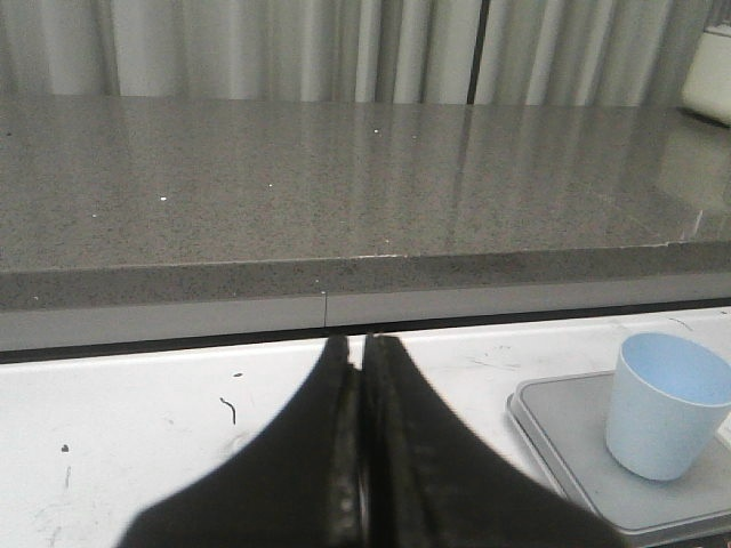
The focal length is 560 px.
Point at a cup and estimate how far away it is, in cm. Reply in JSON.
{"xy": [668, 422], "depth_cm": 36.5}
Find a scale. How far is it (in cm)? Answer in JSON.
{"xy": [560, 411], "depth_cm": 45.5}
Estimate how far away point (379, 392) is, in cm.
9.9
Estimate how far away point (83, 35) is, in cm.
100.7
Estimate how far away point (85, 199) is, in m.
0.626
